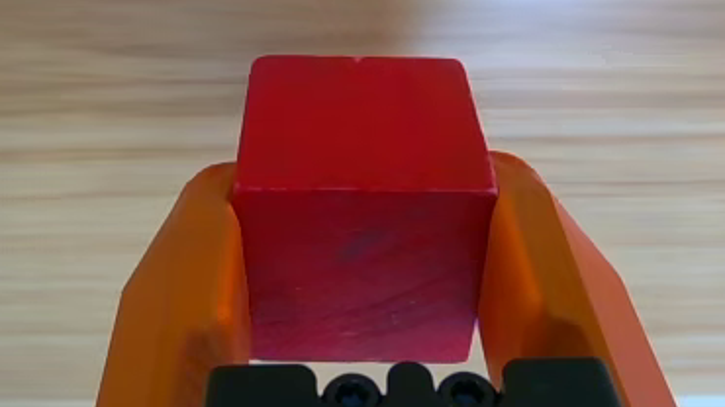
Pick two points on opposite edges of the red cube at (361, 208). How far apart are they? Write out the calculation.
Actual size ≈ 4.0 cm
Edges: (231, 207), (494, 211)
Apparent size = √((494 − 231)² + (211 − 207)²) = 263 px
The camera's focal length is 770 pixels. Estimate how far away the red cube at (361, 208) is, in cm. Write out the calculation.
Depth = focal length × actual size / apparent size = 770 × 4.0 / 263 = 11.7 cm
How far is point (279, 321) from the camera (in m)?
0.130
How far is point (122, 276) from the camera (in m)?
0.222
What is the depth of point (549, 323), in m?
0.097
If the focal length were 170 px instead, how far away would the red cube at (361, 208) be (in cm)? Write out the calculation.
Depth = focal length × actual size / apparent size = 170 × 4.0 / 263 = 2.6 cm
